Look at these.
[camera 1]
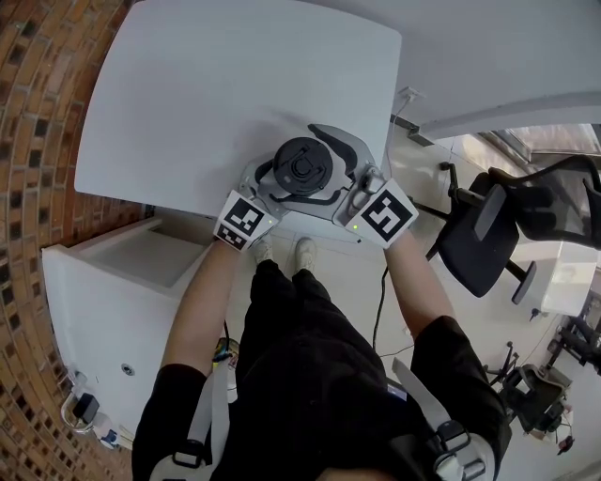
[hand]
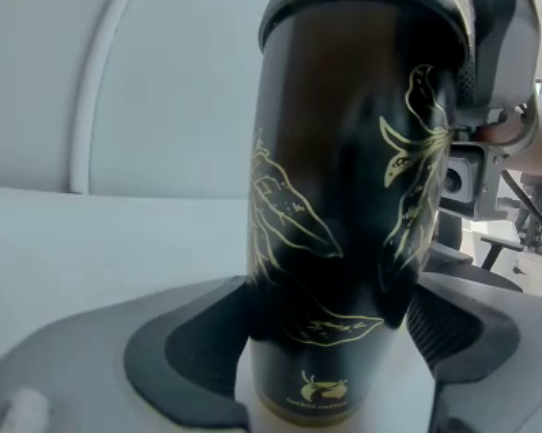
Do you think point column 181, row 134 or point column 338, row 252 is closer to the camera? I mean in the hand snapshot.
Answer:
point column 338, row 252
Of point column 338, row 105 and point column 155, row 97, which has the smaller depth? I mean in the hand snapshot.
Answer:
point column 338, row 105
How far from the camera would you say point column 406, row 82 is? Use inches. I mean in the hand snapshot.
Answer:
1.8 in
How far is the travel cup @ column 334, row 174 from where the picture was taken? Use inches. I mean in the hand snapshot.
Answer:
2.3 in
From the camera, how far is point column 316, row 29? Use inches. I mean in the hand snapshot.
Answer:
1.9 in
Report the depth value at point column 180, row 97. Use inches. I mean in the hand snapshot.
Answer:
17.4 in
